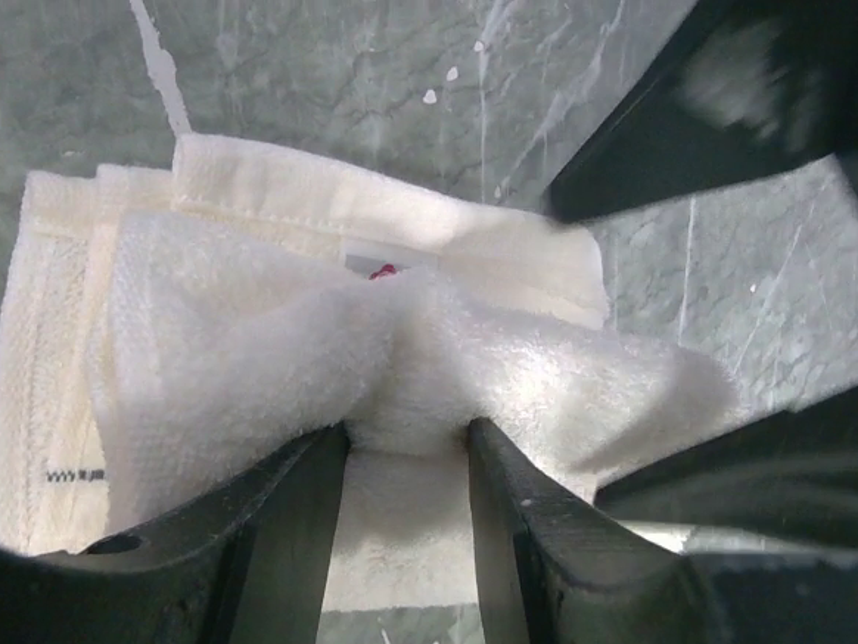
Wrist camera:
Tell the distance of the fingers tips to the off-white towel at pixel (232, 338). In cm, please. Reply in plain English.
About 4.6 centimeters from the off-white towel at pixel (232, 338).
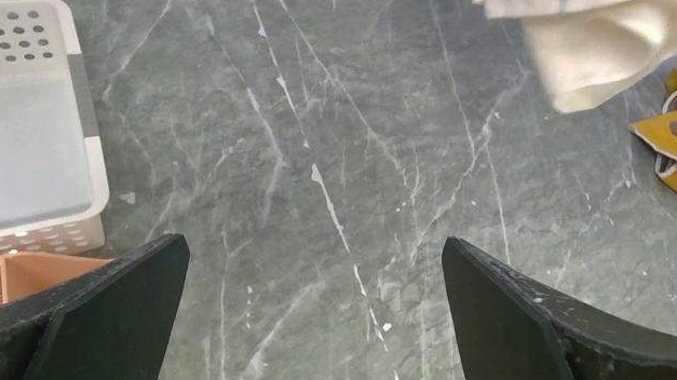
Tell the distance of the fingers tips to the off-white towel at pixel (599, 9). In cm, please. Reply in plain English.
About 29.0 centimeters from the off-white towel at pixel (599, 9).
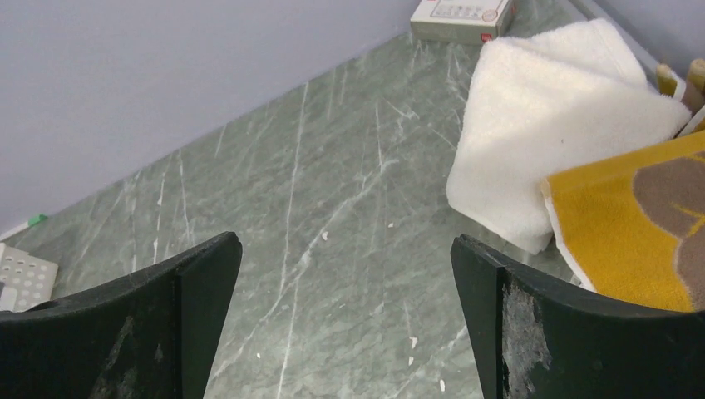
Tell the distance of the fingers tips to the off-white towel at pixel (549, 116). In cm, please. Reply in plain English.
About 24.1 centimeters from the off-white towel at pixel (549, 116).
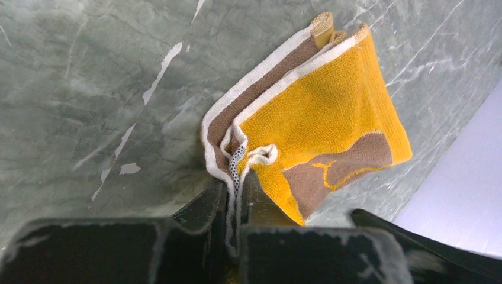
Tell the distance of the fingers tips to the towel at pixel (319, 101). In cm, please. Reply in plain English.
About 6.5 centimeters from the towel at pixel (319, 101).
